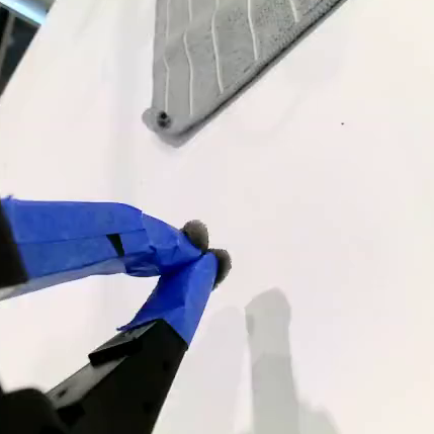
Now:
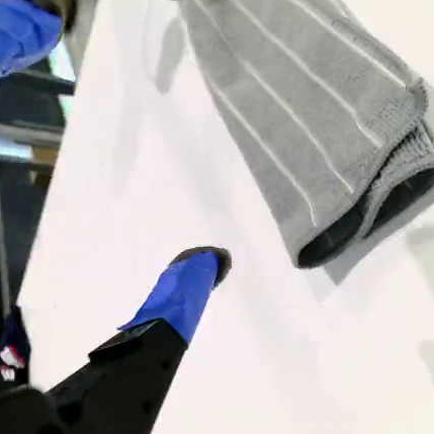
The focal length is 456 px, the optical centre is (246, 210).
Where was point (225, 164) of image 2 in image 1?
[146, 51]
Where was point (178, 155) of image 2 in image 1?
[119, 33]
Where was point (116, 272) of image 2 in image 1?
[35, 139]
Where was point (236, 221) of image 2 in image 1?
[131, 113]
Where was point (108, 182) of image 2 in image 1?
[63, 48]
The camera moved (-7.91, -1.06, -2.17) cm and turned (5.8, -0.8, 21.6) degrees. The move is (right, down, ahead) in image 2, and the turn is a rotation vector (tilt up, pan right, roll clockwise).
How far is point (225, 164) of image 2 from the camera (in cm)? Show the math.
Match in image 1: (146, 51)
Lens distortion: small
Corrected for the turn = (146, 51) rotated by (-5.8, 0.8, -21.6) degrees = (113, 145)
Parallax in x = 113 - 225 = -112 px
Pixels from centre = 113 - 246 = -133 px
Depth = (focal length · move right - pixels from centre · move ahead) / parallax = (456 · (-7.91) - (-133) · (-2.17)) / (-112) = (-3606.96 - 288.61) / (-112) = -3895.57 / (-112) = 34.8 cm
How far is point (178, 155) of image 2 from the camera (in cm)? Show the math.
Match in image 1: (119, 33)
Lens distortion: small
Corrected for the turn = (119, 33) rotated by (-5.8, 0.8, -21.6) degrees = (83, 139)
Parallax in x = 83 - 178 = -95 px
Pixels from centre = 83 - 246 = -163 px
Depth = (focal length · move right - pixels from centre · move ahead) / parallax = (456 · (-7.91) - (-163) · (-2.17)) / (-95) = (-3606.96 - 353.71) / (-95) = -3960.67 / (-95) = 41.7 cm
